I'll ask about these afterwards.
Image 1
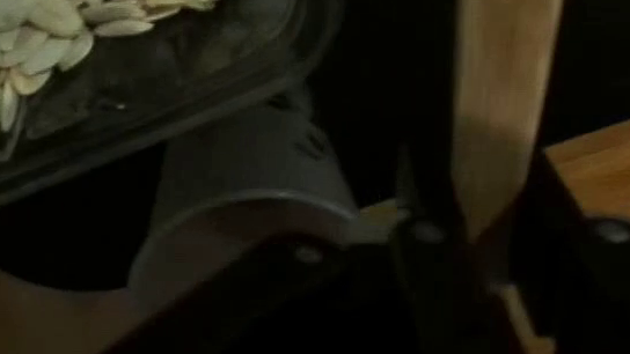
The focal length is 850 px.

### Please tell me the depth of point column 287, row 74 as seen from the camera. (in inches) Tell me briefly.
Around 9.4 inches.

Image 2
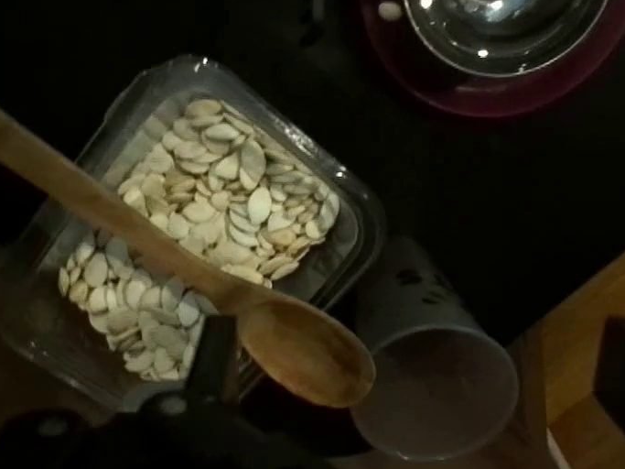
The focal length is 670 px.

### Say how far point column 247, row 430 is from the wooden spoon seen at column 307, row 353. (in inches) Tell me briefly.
I get 9.5 inches.

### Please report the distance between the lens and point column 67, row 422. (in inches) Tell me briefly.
Maybe 4.2 inches.

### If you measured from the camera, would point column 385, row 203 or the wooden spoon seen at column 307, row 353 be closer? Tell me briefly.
The wooden spoon seen at column 307, row 353 is closer to the camera.

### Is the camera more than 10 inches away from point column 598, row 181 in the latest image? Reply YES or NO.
YES

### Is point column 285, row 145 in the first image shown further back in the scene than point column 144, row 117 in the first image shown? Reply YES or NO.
YES

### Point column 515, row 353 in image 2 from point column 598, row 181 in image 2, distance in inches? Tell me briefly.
Just about 29.0 inches.

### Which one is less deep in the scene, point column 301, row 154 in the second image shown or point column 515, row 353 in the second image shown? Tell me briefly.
Point column 301, row 154 in the second image shown is nearer the lens.

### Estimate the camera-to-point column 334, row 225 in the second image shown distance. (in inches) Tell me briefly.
That's 14.2 inches.

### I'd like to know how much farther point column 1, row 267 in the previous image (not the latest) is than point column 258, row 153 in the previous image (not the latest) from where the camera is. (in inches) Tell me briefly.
Approximately 8.0 inches.

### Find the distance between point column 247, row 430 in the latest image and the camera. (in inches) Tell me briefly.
Somewhere near 4.0 inches.

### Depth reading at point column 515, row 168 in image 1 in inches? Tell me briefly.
Approximately 5.7 inches.

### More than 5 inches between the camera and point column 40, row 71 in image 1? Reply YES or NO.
YES

